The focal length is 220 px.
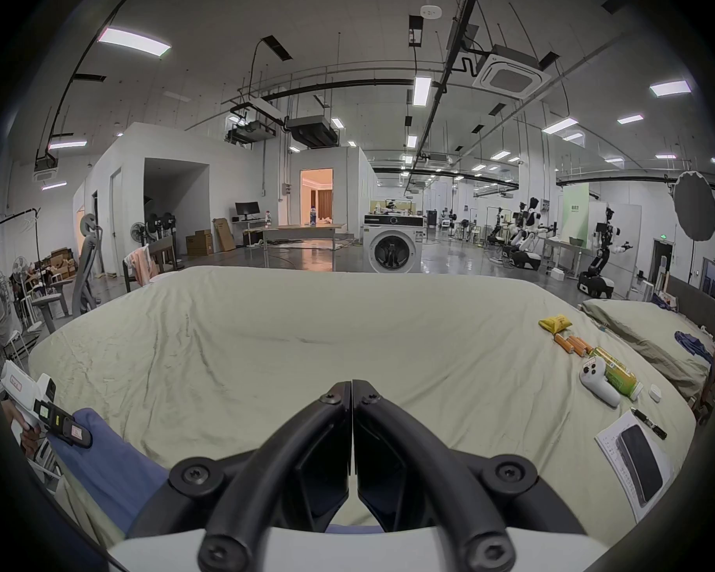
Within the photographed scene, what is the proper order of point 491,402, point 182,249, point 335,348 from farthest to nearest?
point 182,249
point 335,348
point 491,402

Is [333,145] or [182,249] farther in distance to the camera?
[333,145]

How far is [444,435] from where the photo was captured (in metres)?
0.26

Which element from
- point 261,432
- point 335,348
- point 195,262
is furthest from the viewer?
point 195,262

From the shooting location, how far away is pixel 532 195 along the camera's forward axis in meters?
4.96

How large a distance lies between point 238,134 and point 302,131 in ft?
6.20

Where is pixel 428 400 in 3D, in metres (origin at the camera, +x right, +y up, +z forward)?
(0.117, -0.188, 0.322)

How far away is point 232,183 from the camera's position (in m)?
5.21

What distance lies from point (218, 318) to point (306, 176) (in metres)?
7.53

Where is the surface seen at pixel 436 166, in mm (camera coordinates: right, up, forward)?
(2924, 4416, 7120)

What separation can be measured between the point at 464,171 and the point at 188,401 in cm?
914.2

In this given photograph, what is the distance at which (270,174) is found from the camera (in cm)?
609.0

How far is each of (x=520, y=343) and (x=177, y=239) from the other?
7393 mm

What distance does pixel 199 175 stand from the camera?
4.36 meters

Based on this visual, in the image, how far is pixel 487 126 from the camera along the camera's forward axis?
6.35 meters

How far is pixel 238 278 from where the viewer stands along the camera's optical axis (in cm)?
91.2

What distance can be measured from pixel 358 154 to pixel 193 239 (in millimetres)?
5474

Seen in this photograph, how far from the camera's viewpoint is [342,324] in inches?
22.09

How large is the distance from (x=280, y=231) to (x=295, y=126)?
15.524ft

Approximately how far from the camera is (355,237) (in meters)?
7.06

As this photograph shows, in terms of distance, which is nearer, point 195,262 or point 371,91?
point 195,262

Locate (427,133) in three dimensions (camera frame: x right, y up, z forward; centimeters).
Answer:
(224.7, 490.3, 584.0)

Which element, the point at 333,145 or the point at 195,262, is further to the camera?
the point at 333,145
